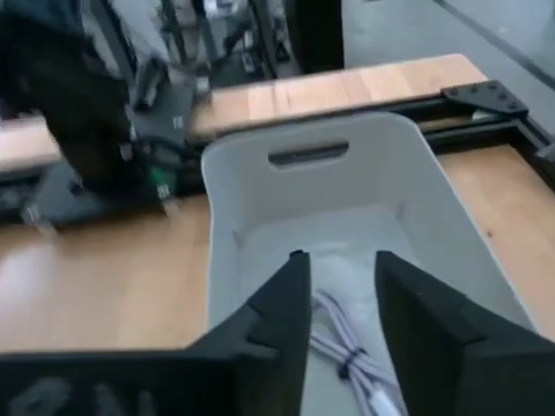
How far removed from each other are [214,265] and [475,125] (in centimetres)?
26.3

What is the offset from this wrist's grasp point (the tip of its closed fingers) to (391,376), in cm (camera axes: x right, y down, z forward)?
(4.1, 7.3, 9.2)

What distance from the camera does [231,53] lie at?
196.8cm

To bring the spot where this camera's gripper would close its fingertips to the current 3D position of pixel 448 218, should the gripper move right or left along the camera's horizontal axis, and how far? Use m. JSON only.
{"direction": "right", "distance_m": 0.069}

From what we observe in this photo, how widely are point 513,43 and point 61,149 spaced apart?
2573 millimetres

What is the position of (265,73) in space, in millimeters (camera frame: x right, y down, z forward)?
(-54, -642, 1810)

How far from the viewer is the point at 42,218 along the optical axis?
1.043 feet

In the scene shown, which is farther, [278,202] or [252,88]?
[252,88]

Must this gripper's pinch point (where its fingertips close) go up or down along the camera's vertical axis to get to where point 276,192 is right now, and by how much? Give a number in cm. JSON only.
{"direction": "up", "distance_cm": 3.0}

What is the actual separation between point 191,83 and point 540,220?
393mm

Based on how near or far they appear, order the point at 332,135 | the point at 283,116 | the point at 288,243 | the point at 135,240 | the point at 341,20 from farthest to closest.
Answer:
the point at 341,20, the point at 283,116, the point at 135,240, the point at 288,243, the point at 332,135

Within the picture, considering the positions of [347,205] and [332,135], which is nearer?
[332,135]

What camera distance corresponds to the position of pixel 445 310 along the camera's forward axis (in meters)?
0.068

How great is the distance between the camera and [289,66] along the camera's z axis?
6.792 ft

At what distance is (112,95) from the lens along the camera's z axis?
0.947ft

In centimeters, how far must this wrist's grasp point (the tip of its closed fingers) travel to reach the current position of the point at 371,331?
13.0

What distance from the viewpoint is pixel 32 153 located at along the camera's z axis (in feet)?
1.435

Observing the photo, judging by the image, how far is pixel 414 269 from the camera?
0.290 ft

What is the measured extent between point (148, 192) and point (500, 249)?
272 mm

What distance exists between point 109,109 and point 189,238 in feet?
0.368

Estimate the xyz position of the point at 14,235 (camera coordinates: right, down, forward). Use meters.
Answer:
(-0.225, 0.023, 0.345)

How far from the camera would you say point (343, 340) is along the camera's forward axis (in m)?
0.219

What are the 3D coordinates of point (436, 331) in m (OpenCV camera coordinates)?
(0.029, 0.022, 0.066)

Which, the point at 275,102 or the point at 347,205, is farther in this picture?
the point at 275,102

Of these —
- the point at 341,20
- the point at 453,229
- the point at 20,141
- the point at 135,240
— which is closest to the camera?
the point at 453,229

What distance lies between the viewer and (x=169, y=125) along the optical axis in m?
0.386

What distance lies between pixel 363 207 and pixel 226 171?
106 millimetres
